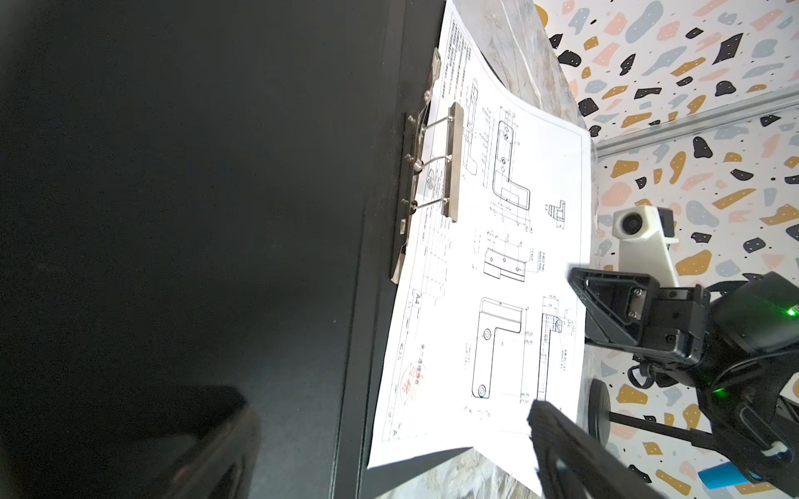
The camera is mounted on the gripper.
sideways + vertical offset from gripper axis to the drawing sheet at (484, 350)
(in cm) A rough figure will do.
right by 7 centimeters; down by 7 centimeters

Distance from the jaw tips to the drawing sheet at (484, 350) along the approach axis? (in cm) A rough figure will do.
10 centimeters

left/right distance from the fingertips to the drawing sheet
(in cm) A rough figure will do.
right by 7 centimeters

